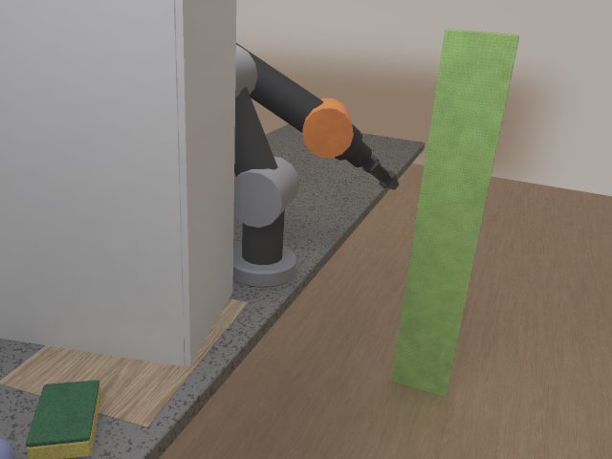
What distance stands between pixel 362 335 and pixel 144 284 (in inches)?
73.54

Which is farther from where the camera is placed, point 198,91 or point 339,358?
point 339,358

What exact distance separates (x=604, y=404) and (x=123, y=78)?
88.45 inches

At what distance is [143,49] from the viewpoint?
2.166 feet

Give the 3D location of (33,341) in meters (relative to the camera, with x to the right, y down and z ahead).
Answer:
(-0.418, 0.173, 0.861)

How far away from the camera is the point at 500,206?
14.004 ft

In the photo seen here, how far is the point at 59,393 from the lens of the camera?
28.37 inches

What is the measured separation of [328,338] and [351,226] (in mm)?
1225

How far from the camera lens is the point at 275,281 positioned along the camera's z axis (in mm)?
1067

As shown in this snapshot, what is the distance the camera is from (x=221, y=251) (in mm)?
930

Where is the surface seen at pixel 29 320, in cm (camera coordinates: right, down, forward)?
(-41.9, 13.8, 84.6)

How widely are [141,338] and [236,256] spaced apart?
316mm

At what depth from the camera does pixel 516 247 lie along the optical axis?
11.716 ft

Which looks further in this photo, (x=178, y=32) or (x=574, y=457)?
(x=574, y=457)

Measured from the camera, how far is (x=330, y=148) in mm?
1129

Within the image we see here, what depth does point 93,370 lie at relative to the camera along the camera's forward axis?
813 mm

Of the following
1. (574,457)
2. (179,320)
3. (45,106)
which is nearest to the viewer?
(45,106)
